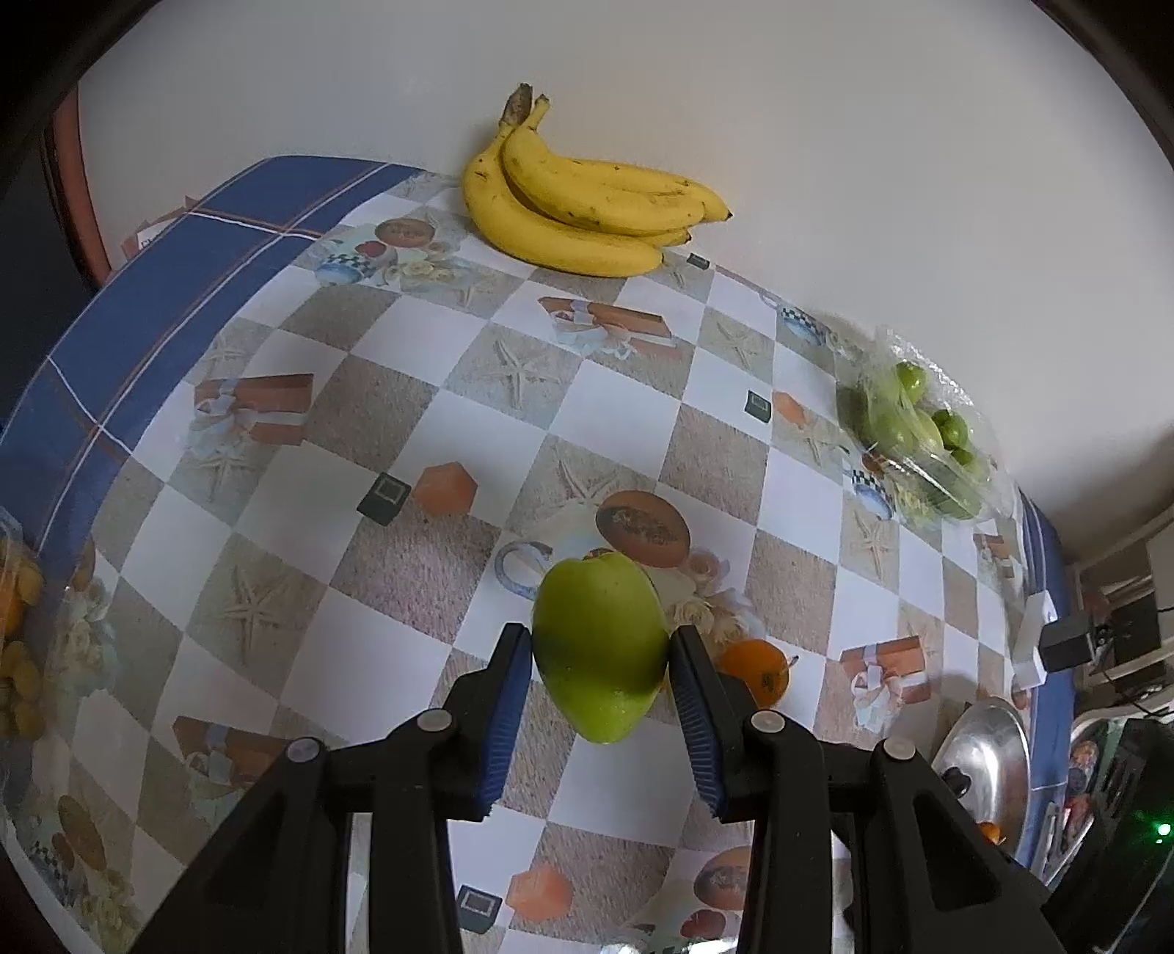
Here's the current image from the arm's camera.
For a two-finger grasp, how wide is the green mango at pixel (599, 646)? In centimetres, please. 3.5 cm
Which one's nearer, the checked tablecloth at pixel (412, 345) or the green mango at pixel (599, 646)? the green mango
